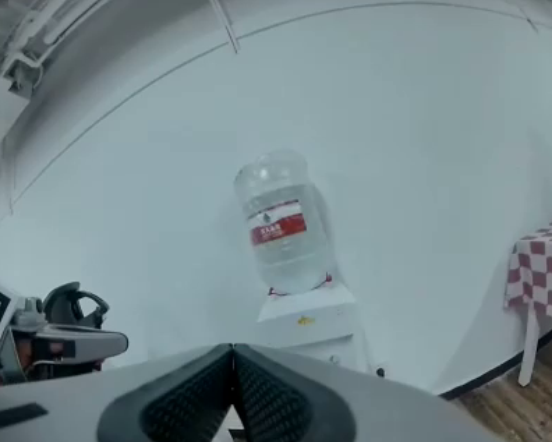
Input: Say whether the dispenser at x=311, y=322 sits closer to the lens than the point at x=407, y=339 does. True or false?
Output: True
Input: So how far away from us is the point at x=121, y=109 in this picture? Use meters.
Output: 0.945 m
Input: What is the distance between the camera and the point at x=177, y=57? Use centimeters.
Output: 91.6 cm
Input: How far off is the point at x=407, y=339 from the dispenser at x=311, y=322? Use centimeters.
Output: 56.0 cm
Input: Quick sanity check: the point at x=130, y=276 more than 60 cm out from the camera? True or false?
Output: True
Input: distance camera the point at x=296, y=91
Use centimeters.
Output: 85.4 cm
